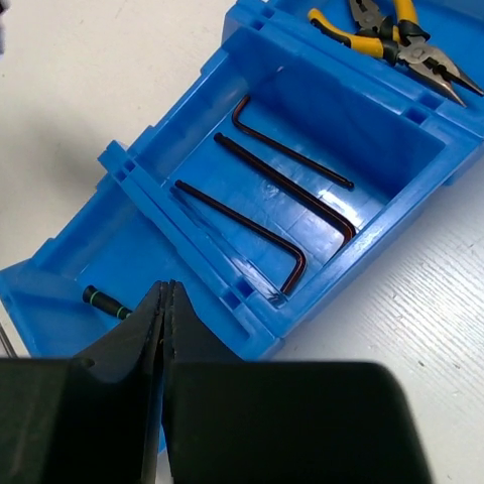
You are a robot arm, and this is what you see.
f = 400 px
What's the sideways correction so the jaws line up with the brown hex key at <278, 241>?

right by 8.7 cm

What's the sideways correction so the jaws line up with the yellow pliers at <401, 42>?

right by 18.9 cm

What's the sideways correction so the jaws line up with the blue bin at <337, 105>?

right by 11.3 cm

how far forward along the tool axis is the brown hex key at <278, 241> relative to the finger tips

about 14.2 cm

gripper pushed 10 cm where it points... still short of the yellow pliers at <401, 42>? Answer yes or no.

yes

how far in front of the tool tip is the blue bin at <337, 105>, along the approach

about 17.6 cm

